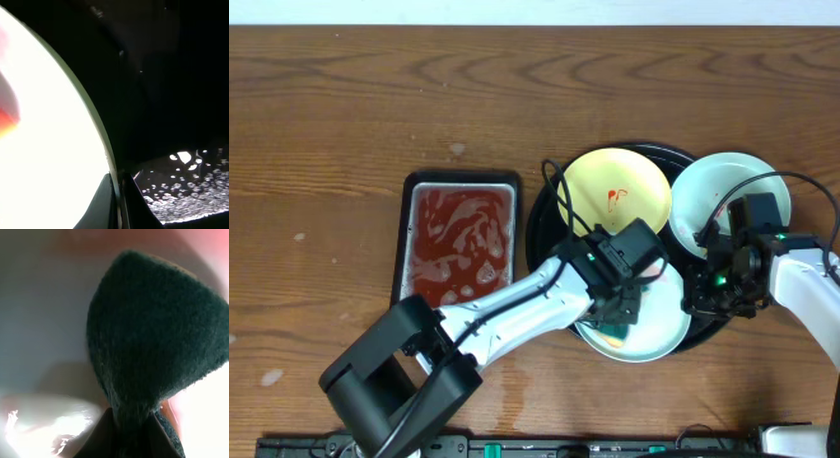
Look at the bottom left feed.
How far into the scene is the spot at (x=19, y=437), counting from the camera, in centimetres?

11.0 centimetres

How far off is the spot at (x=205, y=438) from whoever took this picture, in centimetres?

12.7 centimetres

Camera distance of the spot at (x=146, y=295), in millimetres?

78 millimetres

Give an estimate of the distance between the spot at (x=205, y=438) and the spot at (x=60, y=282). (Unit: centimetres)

11.7 centimetres

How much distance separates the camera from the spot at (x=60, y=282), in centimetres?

9.2 centimetres

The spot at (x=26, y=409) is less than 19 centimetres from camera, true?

yes

